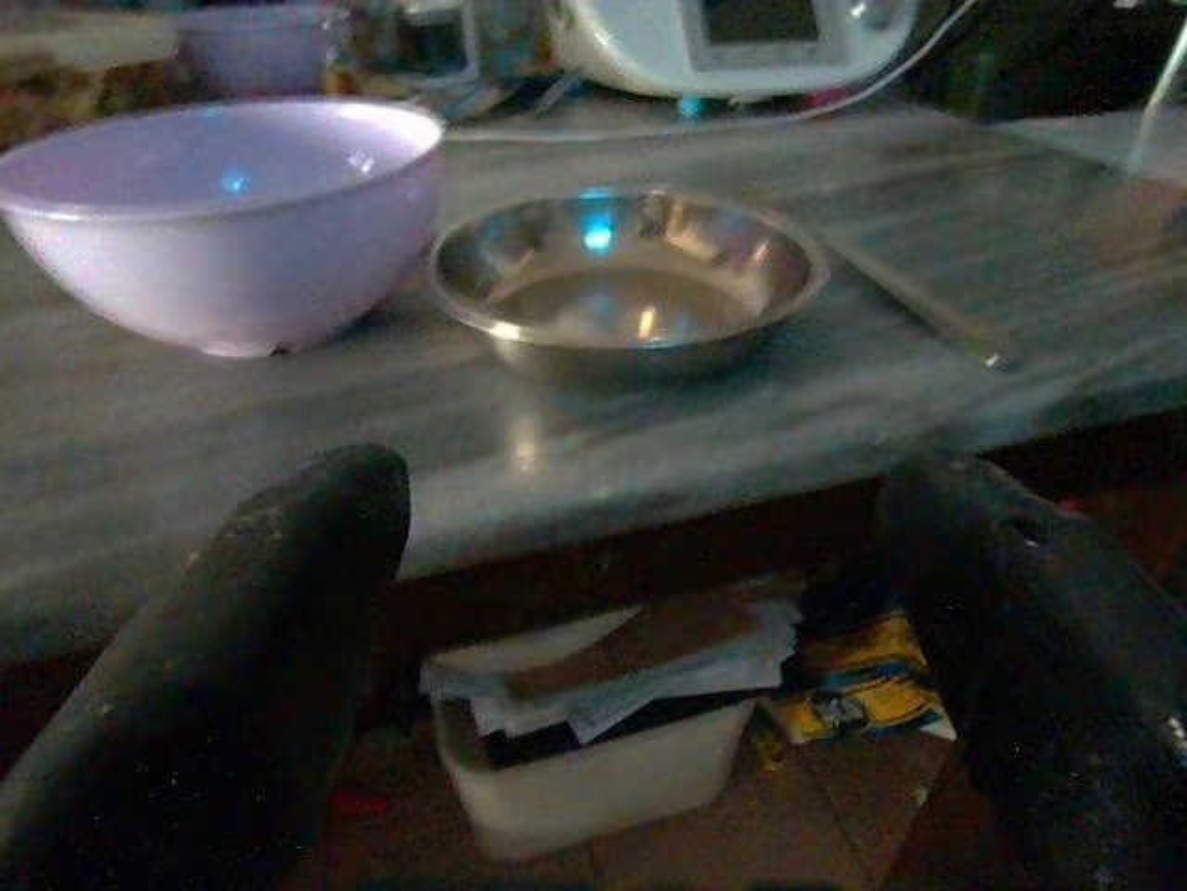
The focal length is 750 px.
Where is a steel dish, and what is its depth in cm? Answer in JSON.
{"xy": [627, 279], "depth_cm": 30.9}
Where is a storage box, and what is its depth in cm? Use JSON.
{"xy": [594, 752], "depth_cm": 71.7}
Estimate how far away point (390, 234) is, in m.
0.24
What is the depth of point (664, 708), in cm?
72.5
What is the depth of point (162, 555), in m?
0.19
